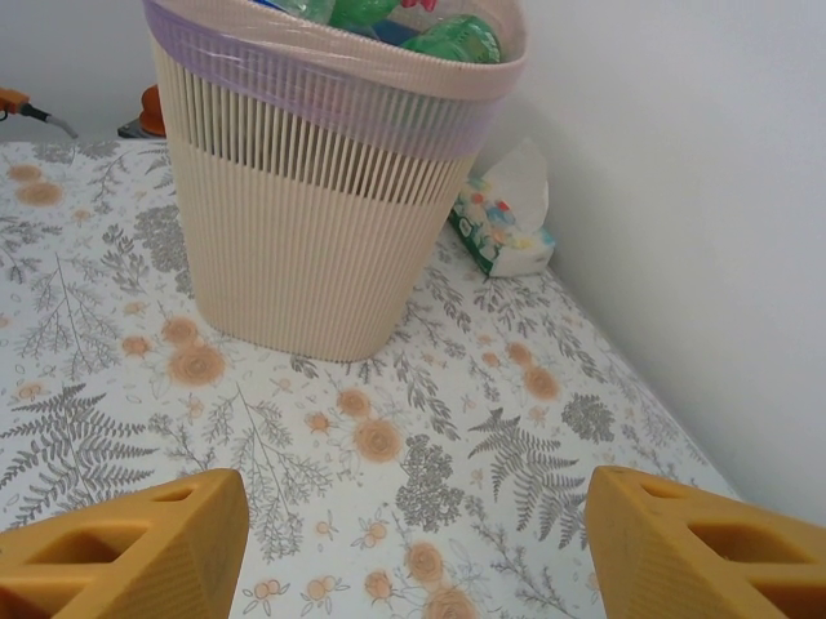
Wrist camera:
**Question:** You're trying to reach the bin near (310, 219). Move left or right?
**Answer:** left

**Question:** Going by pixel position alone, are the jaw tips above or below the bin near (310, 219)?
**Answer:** below

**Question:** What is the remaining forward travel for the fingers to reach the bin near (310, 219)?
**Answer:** approx. 27.9 centimeters

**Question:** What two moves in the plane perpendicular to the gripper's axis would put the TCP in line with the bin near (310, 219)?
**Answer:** left 7.4 centimeters and down 3.0 centimeters

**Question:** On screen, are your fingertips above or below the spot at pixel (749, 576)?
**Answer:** above

